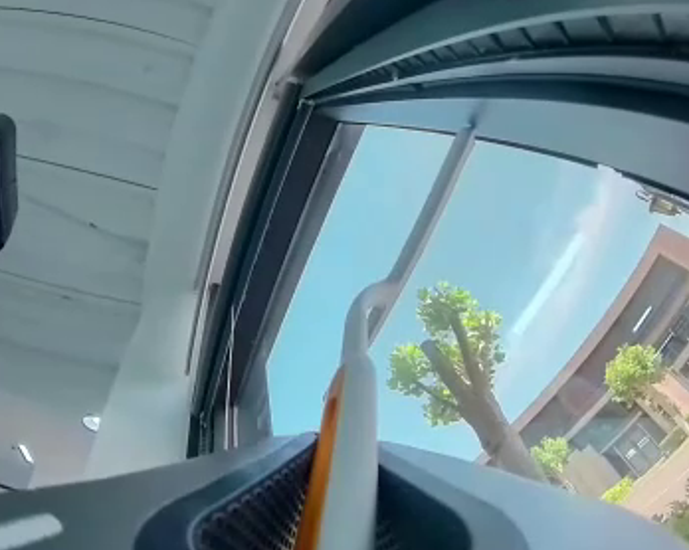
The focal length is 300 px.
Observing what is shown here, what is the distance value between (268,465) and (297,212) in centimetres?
46.4

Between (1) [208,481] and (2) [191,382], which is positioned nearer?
(1) [208,481]

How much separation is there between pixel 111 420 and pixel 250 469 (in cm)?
89.3

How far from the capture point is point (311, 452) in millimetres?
94

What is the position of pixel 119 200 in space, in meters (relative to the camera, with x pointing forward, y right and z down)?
(1.323, -1.155, -0.394)

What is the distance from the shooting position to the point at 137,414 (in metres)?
0.693

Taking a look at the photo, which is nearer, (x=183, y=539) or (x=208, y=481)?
(x=183, y=539)

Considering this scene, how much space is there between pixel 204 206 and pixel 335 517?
4.338 ft

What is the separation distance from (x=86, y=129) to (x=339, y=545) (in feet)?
5.904

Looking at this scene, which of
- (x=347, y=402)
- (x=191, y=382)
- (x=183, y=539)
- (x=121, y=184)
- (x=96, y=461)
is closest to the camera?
(x=183, y=539)

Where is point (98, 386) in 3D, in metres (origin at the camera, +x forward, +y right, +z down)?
(1.781, -1.846, 0.814)

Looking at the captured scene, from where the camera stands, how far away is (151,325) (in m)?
1.006

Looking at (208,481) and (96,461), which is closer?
(208,481)

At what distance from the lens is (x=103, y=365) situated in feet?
5.716

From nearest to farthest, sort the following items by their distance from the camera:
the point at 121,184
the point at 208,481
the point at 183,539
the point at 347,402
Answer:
the point at 183,539
the point at 208,481
the point at 347,402
the point at 121,184

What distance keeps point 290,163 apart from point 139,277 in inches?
61.54

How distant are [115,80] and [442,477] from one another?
5.726 feet

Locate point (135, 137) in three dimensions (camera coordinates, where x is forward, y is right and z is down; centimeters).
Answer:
(120.4, -99.3, -66.7)

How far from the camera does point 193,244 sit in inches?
49.88

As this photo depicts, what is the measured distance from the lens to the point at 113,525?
4.0cm

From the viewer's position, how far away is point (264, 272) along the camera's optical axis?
538mm

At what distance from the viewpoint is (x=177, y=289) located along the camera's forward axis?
126.0 centimetres

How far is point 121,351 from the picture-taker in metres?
1.737
